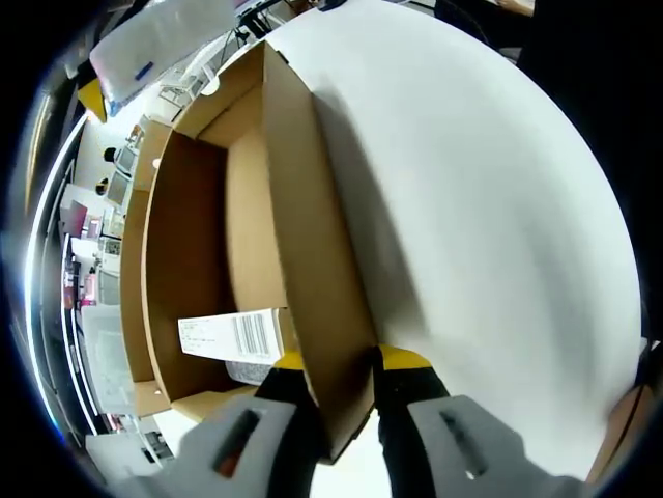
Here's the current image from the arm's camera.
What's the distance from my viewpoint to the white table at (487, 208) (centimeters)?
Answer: 12.2
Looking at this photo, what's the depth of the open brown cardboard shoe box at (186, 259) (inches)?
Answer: 6.6
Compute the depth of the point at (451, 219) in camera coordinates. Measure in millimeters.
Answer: 131
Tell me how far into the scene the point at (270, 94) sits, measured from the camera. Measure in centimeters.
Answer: 9.9
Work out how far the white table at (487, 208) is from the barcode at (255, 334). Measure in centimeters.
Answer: 15.9
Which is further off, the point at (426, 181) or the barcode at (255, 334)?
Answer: point at (426, 181)
